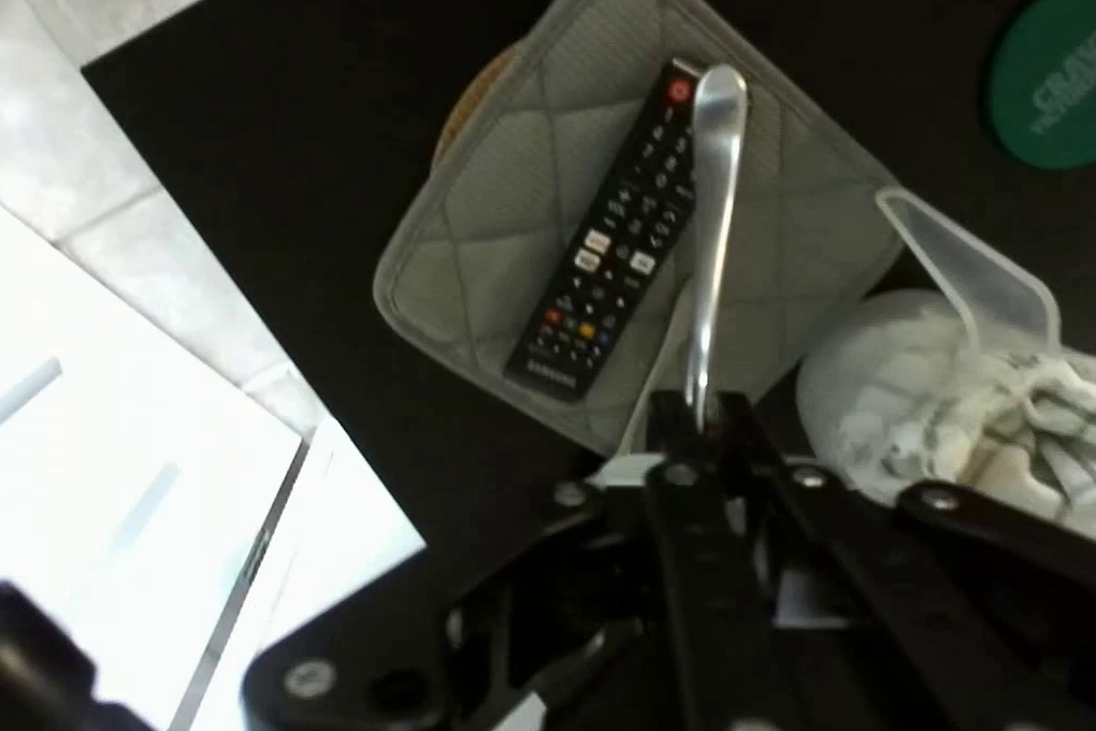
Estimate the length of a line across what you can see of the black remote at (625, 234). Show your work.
Actual size ≈ 4.2 cm
Endpoints: (586, 213), (666, 256)
Size in pixels = √((666 − 586)² + (256 − 213)²) = 91 px
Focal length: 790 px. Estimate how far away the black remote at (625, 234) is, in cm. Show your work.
Distance = focal length × actual size / size in pixels = 790 × 4.2 / 91 = 36.5 cm
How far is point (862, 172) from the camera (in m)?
0.373
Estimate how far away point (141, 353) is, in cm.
112.9
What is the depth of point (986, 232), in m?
0.410
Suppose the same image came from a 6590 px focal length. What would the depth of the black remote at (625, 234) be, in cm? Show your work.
Distance = focal length × actual size / size in pixels = 6590 × 4.2 / 91 = 304.2 cm
